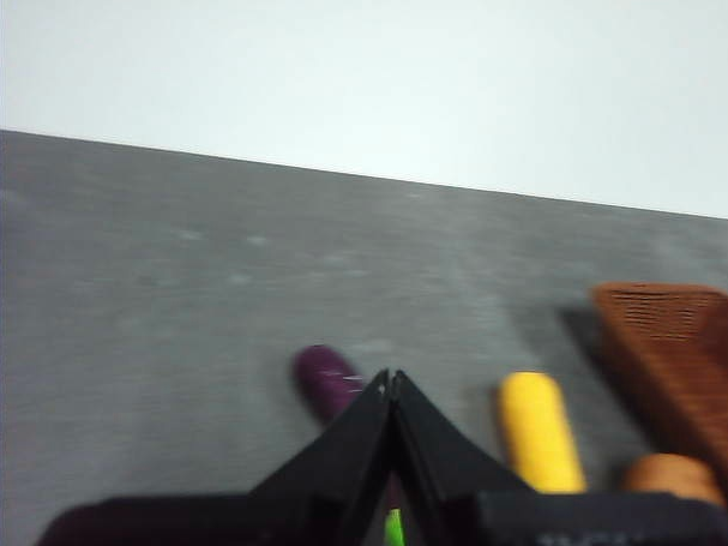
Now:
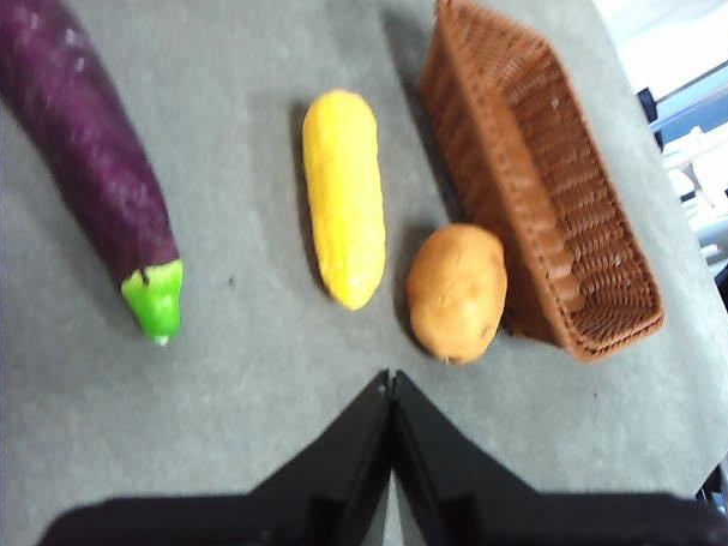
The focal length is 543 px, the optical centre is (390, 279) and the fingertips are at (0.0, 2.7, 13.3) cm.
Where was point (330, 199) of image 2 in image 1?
[519, 449]
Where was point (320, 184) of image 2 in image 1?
[513, 439]
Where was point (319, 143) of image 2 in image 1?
[507, 410]
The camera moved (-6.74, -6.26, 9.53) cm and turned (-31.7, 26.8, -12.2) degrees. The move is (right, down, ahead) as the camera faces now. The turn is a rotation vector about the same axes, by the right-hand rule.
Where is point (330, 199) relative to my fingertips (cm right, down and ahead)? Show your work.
In image 1: (519, 449)
Lens distortion: small
Without the rotation = (519, 449) rotated by (31.7, -26.8, 12.2) degrees = (250, 132)
Shift in x = 250 - 330 = -80 px
Pixels from centre = 250 - 390 = -140 px
Depth = (focal length × move right - pixels from centre × move ahead) / shift = (543 × (-6.74) - (-140) × 9.53) / (-80) = (-3659.82 - (-1334.2)) / (-80) = -2325.62 / (-80) = 29.1 cm
Right of the camera = (x - centre x) × depth / focal length = (330 - 390) × 29.1 / 543 = -3.2 cm
Down from the camera = (y - centre y) × depth / focal length = (199 - 279) × 29.1 / 543 = -4.3 cm
From the fingertips = (right, down, depth) - fingertips = (-3.2, -4.3, 29.1) - (0.0, 2.7, 13.3) = (-3.2, -7.0, 15.8) cm
Between the fingers? no
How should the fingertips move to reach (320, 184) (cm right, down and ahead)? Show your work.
In image 1: (513, 439)
Lens distortion: small
Without the rotation = (513, 439) rotated by (31.7, -26.8, 12.2) degrees = (246, 121)
Shift in x = 246 - 320 = -74 px
Pixels from centre = 246 - 390 = -144 px
Depth = (focal length × move right - pixels from centre × move ahead) / shift = (543 × (-6.74) - (-144) × 9.53) / (-74) = (-3659.82 - (-1372.32)) / (-74) = -2287.5 / (-74) = 30.9 cm
Right of the camera = (x - centre x) × depth / focal length = (320 - 390) × 30.9 / 543 = -4.0 cm
Down from the camera = (y - centre y) × depth / focal length = (184 - 279) × 30.9 / 543 = -5.4 cm
From the fingertips = (right, down, depth) - fingertips = (-4.0, -5.4, 30.9) - (0.0, 2.7, 13.3) = (-4.0, -8.1, 17.6) cm
Between the fingers? no
